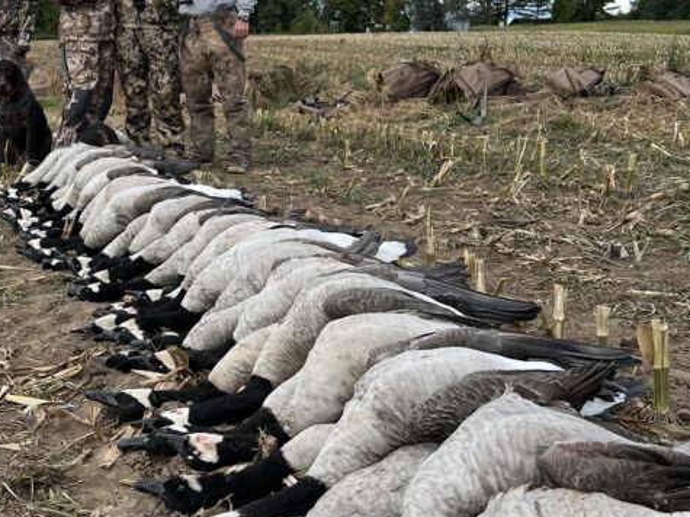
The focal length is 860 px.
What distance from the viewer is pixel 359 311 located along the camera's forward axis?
3090 mm

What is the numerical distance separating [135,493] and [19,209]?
448cm

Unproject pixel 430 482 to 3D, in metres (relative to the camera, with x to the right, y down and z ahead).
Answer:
(0.21, 0.57, 2.26)

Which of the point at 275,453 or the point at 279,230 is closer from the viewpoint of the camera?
the point at 275,453

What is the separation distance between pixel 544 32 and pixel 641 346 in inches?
1489

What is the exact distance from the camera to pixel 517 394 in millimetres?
2446

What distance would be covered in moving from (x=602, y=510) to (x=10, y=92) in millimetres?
7808

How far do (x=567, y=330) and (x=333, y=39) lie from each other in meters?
33.6

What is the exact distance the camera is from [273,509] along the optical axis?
8.33 feet

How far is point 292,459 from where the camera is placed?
8.98 ft

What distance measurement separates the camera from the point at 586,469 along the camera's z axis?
2.15m

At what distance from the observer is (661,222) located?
598 centimetres

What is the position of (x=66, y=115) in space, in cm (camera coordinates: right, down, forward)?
(-280, -143, 833)

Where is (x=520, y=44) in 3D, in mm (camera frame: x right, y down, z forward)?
(5121, -6284, 25434)

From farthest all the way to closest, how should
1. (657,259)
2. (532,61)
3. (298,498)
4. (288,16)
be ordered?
1. (288,16)
2. (532,61)
3. (657,259)
4. (298,498)

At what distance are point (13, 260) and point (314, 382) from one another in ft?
11.5

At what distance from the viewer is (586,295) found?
186 inches

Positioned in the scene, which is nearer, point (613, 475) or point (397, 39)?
point (613, 475)

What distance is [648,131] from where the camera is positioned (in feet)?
31.4

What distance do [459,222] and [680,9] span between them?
75.0 meters

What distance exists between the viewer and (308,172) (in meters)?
8.36

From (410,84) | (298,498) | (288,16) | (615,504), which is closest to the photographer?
(615,504)

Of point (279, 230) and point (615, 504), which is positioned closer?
point (615, 504)
